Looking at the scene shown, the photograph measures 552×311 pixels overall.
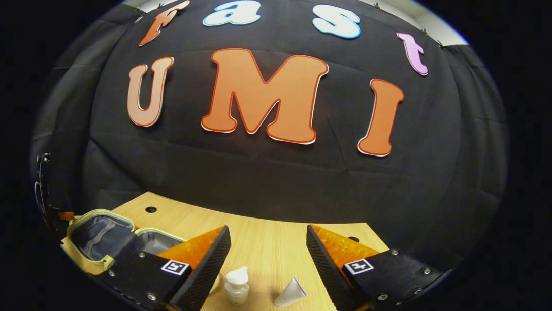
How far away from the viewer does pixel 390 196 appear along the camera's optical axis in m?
0.549

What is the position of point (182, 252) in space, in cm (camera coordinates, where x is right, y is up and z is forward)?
(-6.2, -7.3, 8.0)

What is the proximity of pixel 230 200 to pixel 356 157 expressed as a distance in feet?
1.518

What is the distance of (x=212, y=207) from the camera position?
0.587 m

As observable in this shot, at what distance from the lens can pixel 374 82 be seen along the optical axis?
42.0cm

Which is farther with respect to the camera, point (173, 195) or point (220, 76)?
point (173, 195)

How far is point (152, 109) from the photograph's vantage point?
0.465 m

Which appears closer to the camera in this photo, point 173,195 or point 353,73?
point 353,73

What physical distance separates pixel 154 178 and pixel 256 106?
0.534 m

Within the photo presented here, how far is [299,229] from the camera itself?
56.5 cm

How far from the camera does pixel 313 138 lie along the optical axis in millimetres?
480

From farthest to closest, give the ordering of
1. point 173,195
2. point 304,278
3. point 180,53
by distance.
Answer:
point 173,195, point 180,53, point 304,278

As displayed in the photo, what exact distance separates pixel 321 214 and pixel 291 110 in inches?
16.87

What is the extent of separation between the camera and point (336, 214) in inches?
22.54

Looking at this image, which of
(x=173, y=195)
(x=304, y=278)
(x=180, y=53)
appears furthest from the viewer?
(x=173, y=195)

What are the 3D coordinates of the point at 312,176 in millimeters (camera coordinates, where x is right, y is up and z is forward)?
(115, -72, 520)

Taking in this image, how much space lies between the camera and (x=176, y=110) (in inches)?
18.40

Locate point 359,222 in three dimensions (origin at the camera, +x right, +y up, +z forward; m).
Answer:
(0.364, -0.315, 0.601)

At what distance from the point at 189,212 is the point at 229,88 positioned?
532 millimetres

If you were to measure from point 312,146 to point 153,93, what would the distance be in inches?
23.27

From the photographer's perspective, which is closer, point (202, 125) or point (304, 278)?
point (304, 278)

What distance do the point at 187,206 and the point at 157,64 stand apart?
0.666m

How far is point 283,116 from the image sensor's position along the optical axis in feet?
1.517
